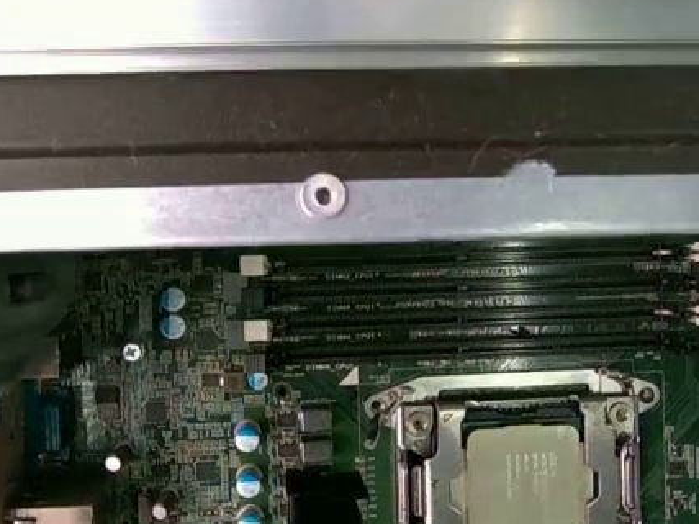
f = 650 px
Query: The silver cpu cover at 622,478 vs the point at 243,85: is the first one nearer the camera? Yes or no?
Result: No
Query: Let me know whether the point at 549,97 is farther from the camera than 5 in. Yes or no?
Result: No
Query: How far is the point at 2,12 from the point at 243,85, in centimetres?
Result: I get 21.0 cm.
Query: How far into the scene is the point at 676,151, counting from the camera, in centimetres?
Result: Around 7.5 cm.
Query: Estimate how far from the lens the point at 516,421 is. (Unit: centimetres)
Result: About 22.4 cm from the camera.
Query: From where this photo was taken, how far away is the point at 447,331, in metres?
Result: The camera is 0.225 m from the point at 447,331.
